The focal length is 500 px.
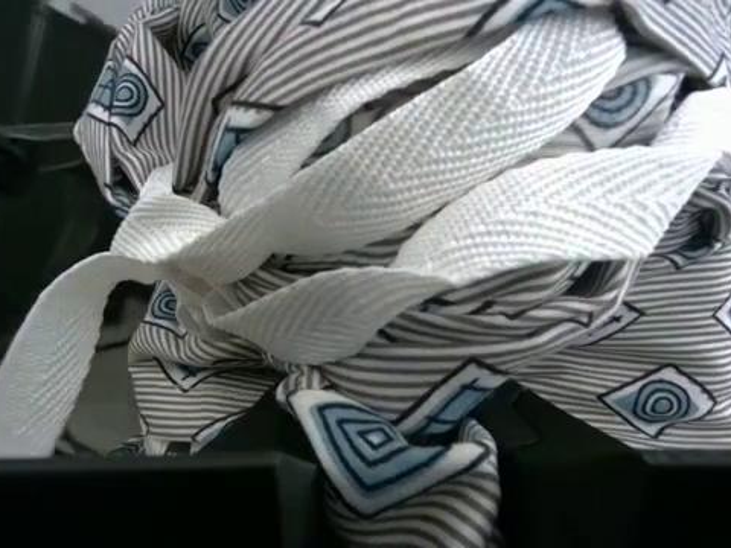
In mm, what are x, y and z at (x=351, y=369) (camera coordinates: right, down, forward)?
(-2, 16, 82)

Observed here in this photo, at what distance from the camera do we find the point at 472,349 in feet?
0.27

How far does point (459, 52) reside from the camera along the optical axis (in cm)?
8.4

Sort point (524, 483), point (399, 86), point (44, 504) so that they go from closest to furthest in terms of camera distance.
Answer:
1. point (44, 504)
2. point (524, 483)
3. point (399, 86)

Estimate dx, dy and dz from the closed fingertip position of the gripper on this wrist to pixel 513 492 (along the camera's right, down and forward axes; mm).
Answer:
(12, 8, -50)

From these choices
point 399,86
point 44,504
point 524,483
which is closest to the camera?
point 44,504

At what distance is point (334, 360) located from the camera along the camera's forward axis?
8.4 cm

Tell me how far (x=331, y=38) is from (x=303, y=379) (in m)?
0.06

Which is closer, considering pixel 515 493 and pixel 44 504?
pixel 44 504

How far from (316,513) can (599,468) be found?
30 mm

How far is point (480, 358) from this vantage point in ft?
0.27

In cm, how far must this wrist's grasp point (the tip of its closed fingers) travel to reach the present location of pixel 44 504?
8.1

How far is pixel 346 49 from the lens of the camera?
0.09 metres

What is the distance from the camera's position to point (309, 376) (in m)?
0.08

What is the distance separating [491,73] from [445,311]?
0.04 metres

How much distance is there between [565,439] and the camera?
0.203ft

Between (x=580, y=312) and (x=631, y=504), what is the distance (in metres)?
0.05

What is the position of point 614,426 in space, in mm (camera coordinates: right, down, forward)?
(51, 32, 104)

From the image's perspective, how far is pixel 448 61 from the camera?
84 millimetres

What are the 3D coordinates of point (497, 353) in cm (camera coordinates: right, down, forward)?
(2.2, 1.3, 8.3)

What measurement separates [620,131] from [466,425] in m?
0.06

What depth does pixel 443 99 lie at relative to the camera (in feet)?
0.26

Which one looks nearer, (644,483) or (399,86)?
(644,483)

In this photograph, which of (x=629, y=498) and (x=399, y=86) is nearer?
(x=629, y=498)
